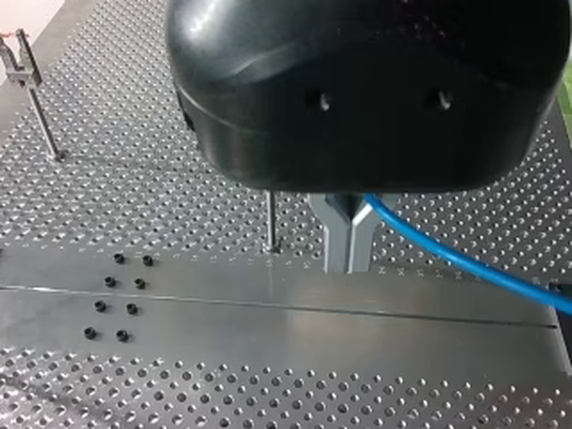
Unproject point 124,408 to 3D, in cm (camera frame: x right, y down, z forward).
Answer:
(-13.8, 16.6, 46.9)

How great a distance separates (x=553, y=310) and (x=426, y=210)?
6.84 inches

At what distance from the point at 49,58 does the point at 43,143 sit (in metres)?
0.206

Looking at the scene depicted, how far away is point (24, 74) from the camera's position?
1.958 ft

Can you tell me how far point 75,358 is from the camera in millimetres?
501

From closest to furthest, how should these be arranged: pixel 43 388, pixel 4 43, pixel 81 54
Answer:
pixel 43 388 → pixel 4 43 → pixel 81 54

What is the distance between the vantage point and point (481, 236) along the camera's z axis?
1.980 ft

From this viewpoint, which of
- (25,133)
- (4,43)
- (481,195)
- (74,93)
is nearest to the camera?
(4,43)

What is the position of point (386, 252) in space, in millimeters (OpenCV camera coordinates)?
(110, 42, 587)

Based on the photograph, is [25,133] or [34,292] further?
[25,133]

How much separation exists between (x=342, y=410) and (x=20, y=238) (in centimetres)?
38.8

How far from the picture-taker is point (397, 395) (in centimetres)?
47.5

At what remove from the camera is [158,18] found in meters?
0.932

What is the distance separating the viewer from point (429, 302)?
542 millimetres

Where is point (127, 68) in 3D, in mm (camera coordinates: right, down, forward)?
(-236, -217, 829)

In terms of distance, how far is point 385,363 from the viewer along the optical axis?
19.54 inches

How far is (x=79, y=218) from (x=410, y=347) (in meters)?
0.385

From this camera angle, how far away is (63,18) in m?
0.928

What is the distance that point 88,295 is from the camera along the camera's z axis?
549mm

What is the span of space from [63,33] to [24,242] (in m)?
0.447

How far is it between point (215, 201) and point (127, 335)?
191 mm

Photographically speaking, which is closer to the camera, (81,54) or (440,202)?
(440,202)

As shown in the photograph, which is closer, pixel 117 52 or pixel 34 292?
pixel 34 292
